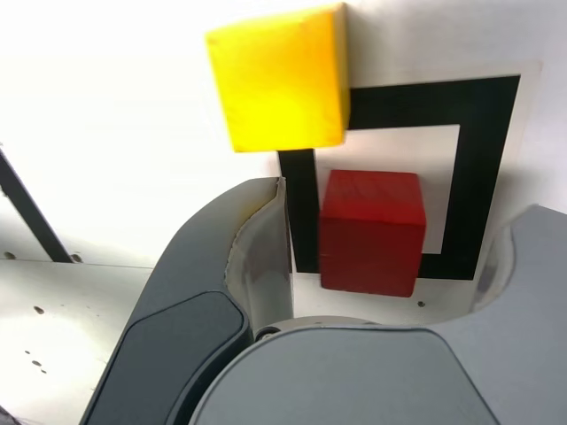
How wide should I open the fingers to get around the red cube seen at (373,212)? Report lengths in m. Digits only. 0.040
What is the depth value of the yellow cube seen at (278,65)? Report lengths in m. Digits only. 0.104
From where this photo was taken, how far away is the red cube seen at (373,212)? Report lengths in m. Digits only. 0.138
